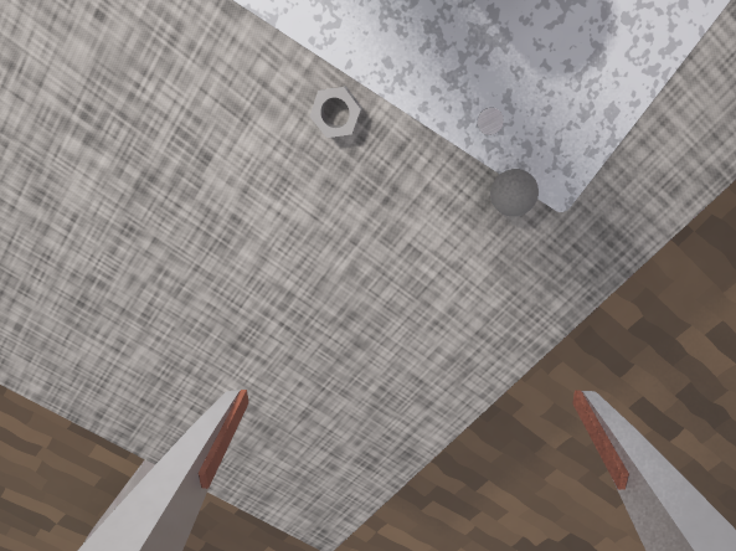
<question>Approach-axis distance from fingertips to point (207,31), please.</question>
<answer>around 14.0 inches</answer>
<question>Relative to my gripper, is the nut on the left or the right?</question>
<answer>left</answer>
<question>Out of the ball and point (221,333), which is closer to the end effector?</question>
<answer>the ball</answer>
